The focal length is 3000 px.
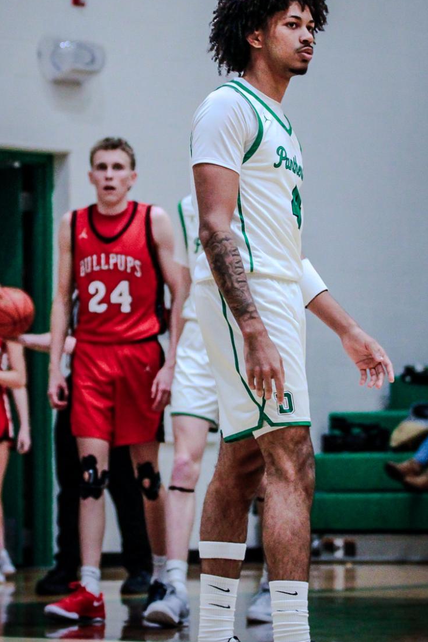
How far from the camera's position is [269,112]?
277 inches

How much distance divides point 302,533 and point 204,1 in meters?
13.5

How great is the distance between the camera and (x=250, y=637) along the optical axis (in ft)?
31.4

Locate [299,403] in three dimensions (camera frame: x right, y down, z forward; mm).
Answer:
(191, 184, 6743)

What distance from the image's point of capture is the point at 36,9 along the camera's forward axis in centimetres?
1858

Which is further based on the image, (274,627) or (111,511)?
(111,511)

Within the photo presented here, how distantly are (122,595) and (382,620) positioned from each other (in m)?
2.71

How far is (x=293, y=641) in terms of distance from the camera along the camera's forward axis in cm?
663

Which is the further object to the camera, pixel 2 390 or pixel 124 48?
pixel 124 48

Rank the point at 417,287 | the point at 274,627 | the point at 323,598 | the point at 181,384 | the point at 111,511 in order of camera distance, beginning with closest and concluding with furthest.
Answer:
the point at 274,627
the point at 181,384
the point at 323,598
the point at 111,511
the point at 417,287

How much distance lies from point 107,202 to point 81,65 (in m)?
6.92

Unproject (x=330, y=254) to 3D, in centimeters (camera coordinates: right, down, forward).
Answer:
(81, -46, 2100)

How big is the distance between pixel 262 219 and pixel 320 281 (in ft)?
1.33

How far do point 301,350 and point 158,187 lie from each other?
495 inches

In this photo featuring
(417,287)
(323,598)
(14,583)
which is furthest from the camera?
(417,287)

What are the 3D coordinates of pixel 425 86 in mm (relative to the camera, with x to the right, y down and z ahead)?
(1560, -1727, 22068)

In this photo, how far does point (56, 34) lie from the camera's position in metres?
18.7

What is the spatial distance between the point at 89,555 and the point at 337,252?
1010 cm

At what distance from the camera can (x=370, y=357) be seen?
7027mm

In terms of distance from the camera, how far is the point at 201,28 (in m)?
20.0

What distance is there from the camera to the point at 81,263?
38.5 ft

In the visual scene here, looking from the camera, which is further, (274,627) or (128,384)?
(128,384)

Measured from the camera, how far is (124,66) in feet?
63.3
